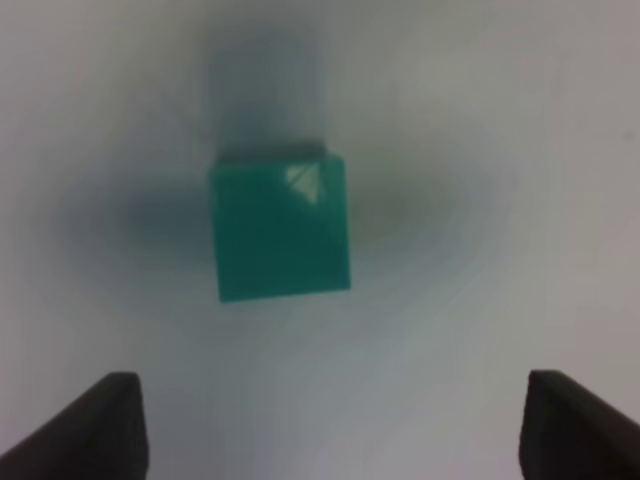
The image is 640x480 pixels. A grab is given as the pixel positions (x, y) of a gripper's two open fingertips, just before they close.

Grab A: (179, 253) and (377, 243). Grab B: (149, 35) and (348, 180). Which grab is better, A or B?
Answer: A

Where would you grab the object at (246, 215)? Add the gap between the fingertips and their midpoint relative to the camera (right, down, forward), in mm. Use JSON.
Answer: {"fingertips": [[183, 224], [370, 209]], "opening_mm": 61, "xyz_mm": [-15, -9, 199]}

